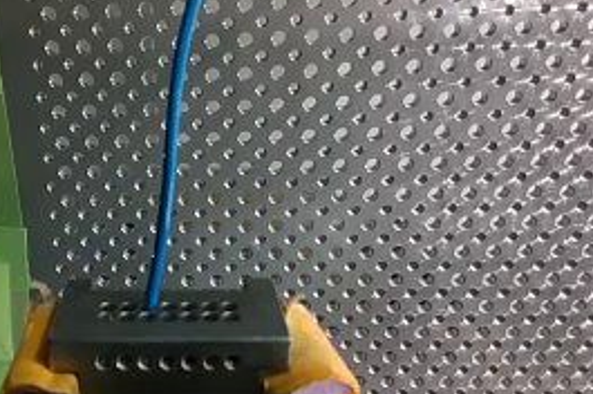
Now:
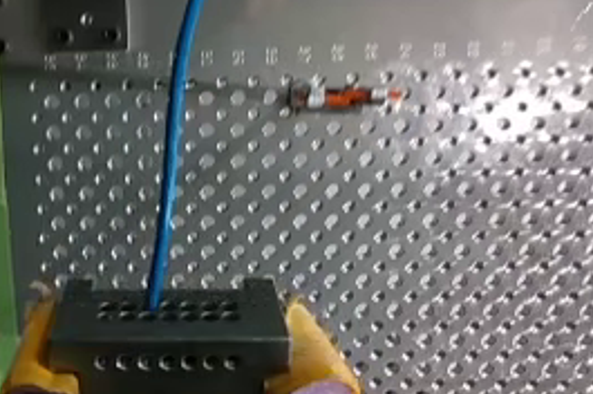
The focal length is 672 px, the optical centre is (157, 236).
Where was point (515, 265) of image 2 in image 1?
[531, 142]
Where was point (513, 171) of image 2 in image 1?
[535, 43]
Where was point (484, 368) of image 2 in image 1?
[492, 248]
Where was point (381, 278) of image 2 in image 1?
[392, 161]
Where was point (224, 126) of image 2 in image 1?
[231, 0]
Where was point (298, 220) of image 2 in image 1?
[308, 102]
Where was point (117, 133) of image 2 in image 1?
[117, 12]
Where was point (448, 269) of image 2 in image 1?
[460, 150]
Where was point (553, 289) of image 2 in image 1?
[569, 168]
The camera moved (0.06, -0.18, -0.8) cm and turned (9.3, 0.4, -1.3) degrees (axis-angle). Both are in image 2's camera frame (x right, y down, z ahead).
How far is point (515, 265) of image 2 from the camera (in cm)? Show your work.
Match in image 1: (531, 142)
Lens distortion: small
With the camera's turn undone = (531, 142) rotated by (-9.3, -0.4, 1.3) degrees = (523, 260)
Disparity in x = 523 − 515 = 8 px, too small to triangulate
Depth ≈ 43.0 cm
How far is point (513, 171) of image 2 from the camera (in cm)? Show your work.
Match in image 1: (535, 43)
Lens distortion: small
With the camera's turn undone = (535, 43) rotated by (-9.3, -0.4, 1.3) degrees = (520, 165)
Disparity in x = 520 − 513 = 7 px, too small to triangulate
Depth ≈ 41.9 cm
